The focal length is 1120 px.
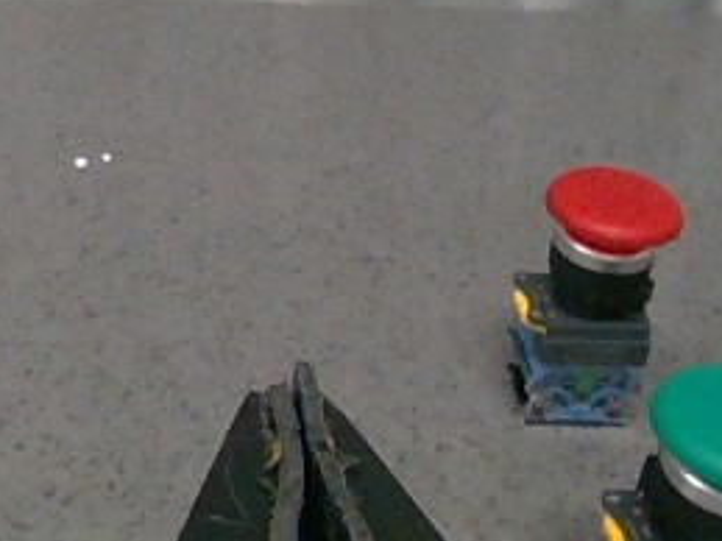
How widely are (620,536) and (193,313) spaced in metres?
0.17

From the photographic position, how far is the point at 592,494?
0.34 metres

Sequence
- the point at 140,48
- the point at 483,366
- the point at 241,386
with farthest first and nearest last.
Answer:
1. the point at 140,48
2. the point at 483,366
3. the point at 241,386

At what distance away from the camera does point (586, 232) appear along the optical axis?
32.7 centimetres

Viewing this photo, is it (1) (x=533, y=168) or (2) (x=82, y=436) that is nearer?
(2) (x=82, y=436)

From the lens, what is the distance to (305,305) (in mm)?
403

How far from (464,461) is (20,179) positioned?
0.22m

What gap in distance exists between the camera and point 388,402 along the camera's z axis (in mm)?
366

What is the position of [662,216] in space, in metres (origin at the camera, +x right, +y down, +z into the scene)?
(0.083, -0.016, 0.332)

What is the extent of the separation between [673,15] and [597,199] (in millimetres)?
385

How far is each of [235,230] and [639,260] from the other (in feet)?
0.55

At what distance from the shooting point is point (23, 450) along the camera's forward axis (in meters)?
0.33

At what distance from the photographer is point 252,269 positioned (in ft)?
1.37

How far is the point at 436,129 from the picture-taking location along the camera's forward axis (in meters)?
0.53

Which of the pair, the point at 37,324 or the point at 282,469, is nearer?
the point at 282,469

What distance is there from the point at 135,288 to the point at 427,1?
33.2 cm

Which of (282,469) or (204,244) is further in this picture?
(204,244)

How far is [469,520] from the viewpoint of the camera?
1.080ft

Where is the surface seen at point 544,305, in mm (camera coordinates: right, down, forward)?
(54, 10, 352)

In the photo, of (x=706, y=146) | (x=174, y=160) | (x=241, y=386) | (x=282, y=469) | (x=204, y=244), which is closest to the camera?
(x=282, y=469)

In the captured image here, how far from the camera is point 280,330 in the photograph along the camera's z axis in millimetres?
389

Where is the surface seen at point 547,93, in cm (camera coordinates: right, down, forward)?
(9.1, -8.9, 57.3)

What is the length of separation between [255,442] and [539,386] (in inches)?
10.84
